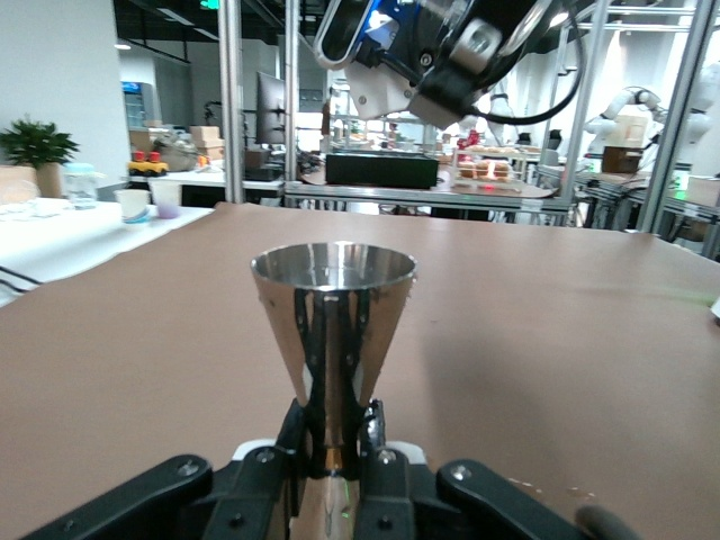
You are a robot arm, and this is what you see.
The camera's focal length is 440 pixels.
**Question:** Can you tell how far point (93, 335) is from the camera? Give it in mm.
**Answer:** The distance from the camera to point (93, 335) is 482mm.

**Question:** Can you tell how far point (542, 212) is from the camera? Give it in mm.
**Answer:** The distance from the camera to point (542, 212) is 1816mm.

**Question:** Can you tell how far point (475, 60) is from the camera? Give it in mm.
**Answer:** The distance from the camera to point (475, 60) is 275mm.

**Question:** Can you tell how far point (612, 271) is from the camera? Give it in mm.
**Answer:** The distance from the camera to point (612, 271) is 829mm.

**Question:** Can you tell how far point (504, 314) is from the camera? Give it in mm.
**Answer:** The distance from the camera to point (504, 314) is 604mm.

